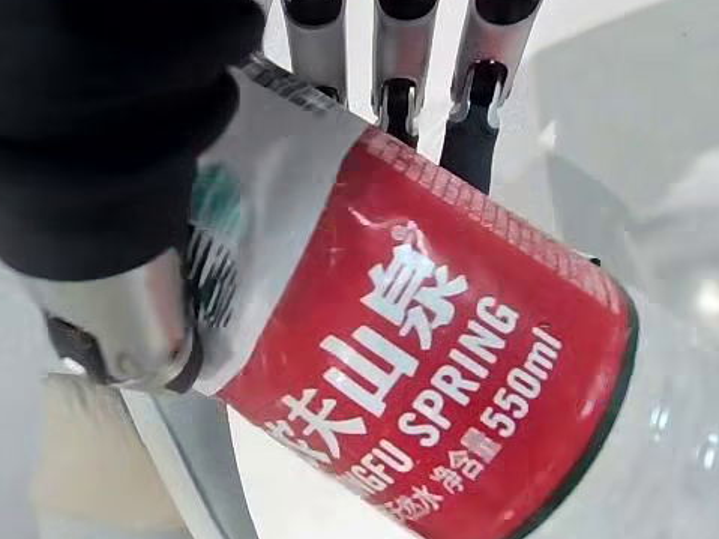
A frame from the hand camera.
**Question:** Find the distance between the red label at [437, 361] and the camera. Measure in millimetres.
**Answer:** Looks like 70 mm.

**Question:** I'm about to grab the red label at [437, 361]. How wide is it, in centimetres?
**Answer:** roughly 5.3 cm

